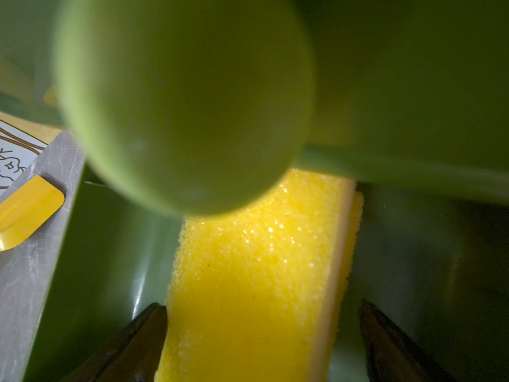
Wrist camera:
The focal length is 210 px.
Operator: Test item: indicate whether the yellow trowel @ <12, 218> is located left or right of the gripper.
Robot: left
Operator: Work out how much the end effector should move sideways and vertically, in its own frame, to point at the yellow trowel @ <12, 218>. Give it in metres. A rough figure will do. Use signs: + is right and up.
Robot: [-0.28, -0.05]
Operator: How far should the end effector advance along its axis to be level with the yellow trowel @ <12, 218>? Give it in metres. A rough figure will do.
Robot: 0.14
